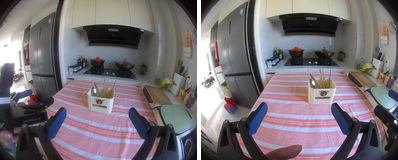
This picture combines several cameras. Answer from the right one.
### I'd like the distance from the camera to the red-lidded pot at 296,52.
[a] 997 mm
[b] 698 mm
a

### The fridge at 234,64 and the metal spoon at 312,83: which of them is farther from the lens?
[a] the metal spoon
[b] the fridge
b

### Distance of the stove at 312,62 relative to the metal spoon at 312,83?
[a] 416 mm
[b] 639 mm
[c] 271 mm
b

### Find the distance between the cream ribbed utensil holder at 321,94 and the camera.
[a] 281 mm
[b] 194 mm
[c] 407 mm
c

